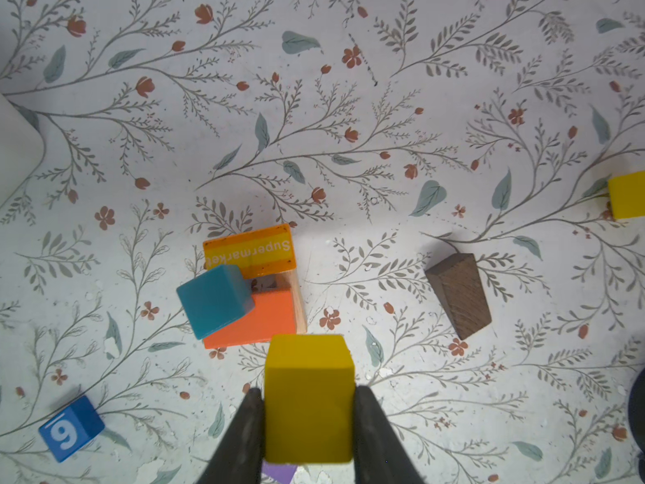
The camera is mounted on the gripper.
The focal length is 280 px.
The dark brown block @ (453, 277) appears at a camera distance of 20.2 cm.
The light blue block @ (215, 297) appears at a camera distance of 15.2 cm.
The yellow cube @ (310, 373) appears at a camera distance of 8.7 cm.
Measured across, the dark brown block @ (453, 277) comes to 3.3 cm.
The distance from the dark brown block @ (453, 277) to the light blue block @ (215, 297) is 16.4 cm.
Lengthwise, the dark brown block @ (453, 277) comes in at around 6.4 cm.
